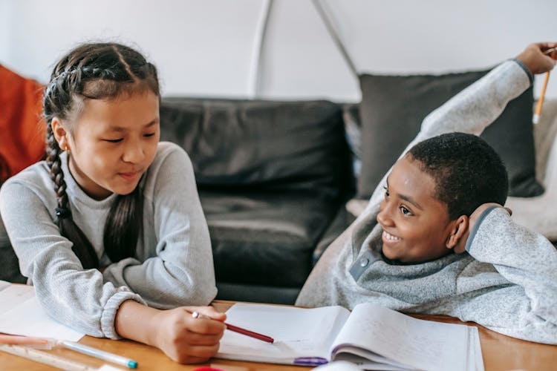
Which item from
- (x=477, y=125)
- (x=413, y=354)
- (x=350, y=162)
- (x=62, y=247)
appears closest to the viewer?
(x=413, y=354)

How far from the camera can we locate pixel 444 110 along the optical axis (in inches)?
53.7

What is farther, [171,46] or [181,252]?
[171,46]

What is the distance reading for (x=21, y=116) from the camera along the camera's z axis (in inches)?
79.5

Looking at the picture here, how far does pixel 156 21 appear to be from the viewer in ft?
8.87

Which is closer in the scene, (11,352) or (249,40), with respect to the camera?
(11,352)

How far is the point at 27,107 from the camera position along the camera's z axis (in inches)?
80.3

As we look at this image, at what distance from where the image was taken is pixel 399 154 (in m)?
2.07

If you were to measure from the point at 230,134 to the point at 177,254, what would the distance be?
123cm

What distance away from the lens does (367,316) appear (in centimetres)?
96

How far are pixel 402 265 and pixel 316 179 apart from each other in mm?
1146

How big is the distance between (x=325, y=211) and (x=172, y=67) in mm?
1115

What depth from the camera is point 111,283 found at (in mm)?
1031

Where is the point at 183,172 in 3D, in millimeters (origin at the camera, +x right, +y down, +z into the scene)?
(-203, -28, 1244)

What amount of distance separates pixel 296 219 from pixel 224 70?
103cm

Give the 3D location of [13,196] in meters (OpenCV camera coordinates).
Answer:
(-0.53, 0.02, 1.17)

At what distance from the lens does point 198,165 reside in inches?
90.4

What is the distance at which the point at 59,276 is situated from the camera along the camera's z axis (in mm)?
1035

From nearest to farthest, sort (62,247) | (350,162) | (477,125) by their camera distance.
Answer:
1. (62,247)
2. (477,125)
3. (350,162)

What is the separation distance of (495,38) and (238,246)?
4.54ft

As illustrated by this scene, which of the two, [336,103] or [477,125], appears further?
[336,103]

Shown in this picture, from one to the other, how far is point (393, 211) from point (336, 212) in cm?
103

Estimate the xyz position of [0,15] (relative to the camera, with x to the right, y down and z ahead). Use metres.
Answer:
(-1.37, -0.84, 2.89)
